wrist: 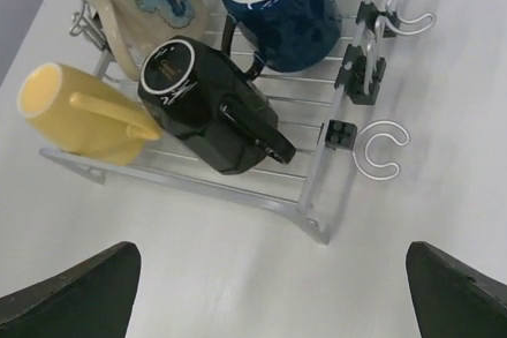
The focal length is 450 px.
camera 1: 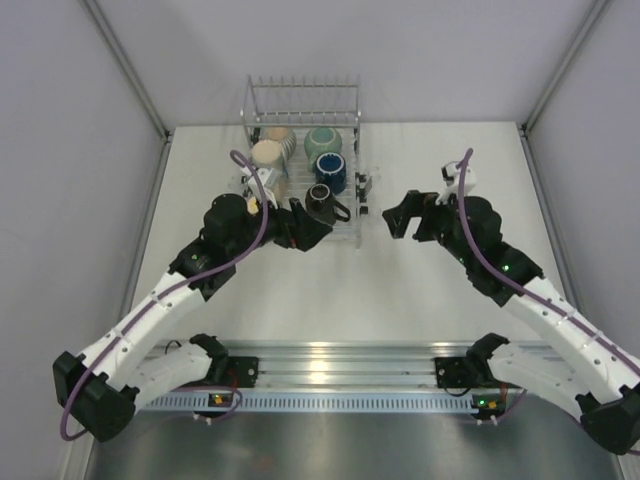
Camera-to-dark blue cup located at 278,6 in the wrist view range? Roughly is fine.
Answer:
358 mm
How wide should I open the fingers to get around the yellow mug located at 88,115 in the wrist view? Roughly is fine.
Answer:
77 mm
